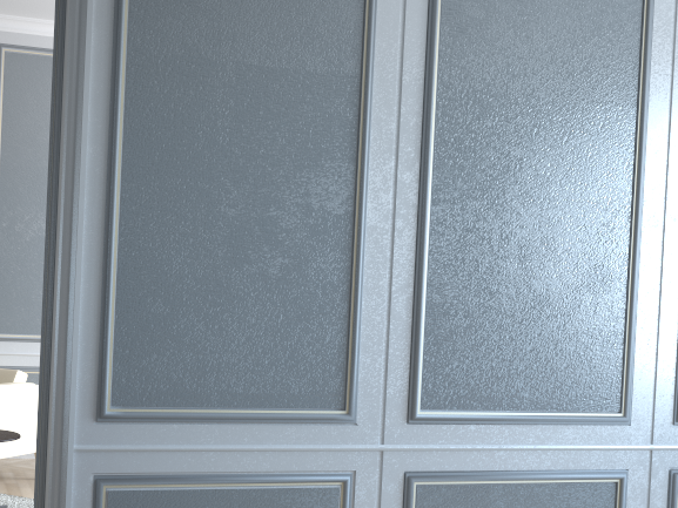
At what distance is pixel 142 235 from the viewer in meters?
3.05

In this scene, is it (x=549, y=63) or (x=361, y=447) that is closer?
(x=361, y=447)

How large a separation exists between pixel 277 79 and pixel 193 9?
33cm

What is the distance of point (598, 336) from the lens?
3.63 metres

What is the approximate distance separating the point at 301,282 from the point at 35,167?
374cm

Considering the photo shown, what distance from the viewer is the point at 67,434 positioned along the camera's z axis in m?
2.96

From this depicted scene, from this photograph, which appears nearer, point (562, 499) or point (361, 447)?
point (361, 447)

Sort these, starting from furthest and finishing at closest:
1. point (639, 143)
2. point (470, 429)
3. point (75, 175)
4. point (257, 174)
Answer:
1. point (639, 143)
2. point (470, 429)
3. point (257, 174)
4. point (75, 175)

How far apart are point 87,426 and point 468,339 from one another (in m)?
1.26

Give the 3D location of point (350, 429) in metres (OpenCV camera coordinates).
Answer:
(0.04, 0.56, 3.28)

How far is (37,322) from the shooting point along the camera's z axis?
643 cm

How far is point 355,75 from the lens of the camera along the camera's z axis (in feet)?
10.8

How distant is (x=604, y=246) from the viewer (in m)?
3.64

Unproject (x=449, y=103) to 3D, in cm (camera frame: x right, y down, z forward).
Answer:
(35, -48, 343)

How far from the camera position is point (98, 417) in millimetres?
2983

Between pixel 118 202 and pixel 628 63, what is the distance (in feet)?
5.99

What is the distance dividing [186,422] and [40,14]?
3995 mm

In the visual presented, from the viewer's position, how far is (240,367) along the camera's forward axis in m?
3.15

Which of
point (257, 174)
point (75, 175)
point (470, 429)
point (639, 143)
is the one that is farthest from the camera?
point (639, 143)

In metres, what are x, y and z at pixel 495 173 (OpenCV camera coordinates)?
(0.51, -0.26, 3.49)

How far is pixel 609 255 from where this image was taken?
144 inches

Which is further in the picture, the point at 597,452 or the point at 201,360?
the point at 597,452

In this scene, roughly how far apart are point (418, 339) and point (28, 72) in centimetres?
404
